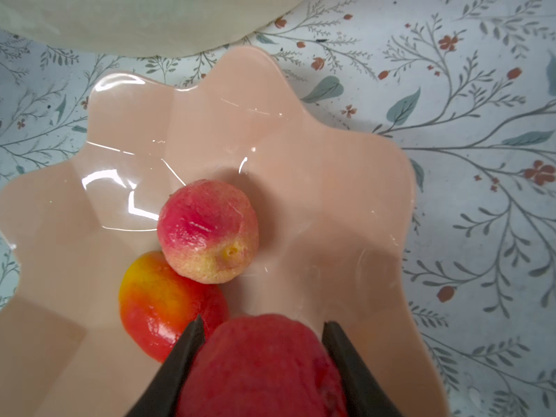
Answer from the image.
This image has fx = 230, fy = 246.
Give the depth of the pink-red fruit at pixel (208, 231) relative to the camera. (Unit: metres) Just the number.
0.124
the red-yellow mango at pixel (164, 303) or the spot at (471, 264) nearer to camera
red-yellow mango at pixel (164, 303)
Quick one: depth of the red fruit at pixel (258, 360)? (Unit: metres) Just the number.
0.064
Estimate the true distance between the pink-red fruit at pixel (208, 231) and the red-yellow mango at pixel (164, 303). (Unit: metres) Just the number.
0.050
Ranking the spot at (319, 198) and the spot at (345, 379) by distance from the camera, which comes out farther?
spot at (319, 198)
Let me check the distance from the spot at (204, 262) to the red fruit at pixel (258, 360). (Unit: metres) Just the number.
0.070
How far is the spot at (165, 345) away from the spot at (85, 256)? (Unit: metres) Just the number.
0.097
